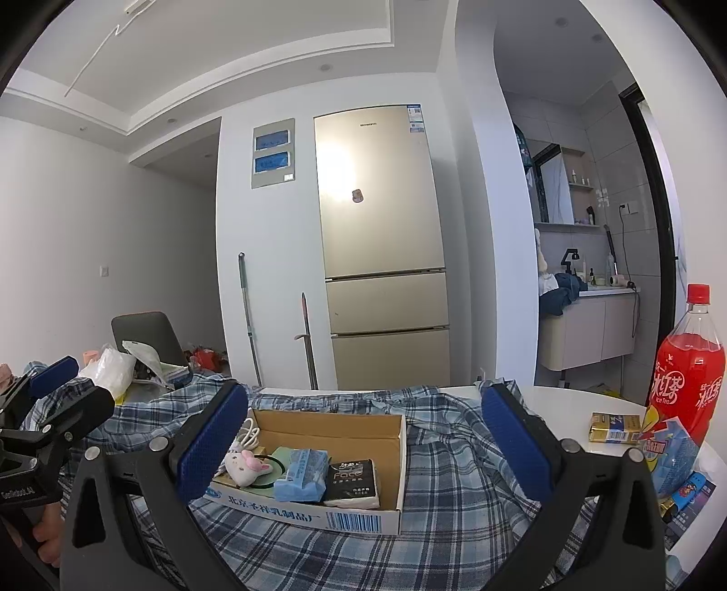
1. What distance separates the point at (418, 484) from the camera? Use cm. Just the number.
26.6
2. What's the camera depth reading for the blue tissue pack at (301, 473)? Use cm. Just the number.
22.3
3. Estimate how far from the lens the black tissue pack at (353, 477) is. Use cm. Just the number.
23.4
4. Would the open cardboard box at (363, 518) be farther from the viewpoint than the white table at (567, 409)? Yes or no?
no
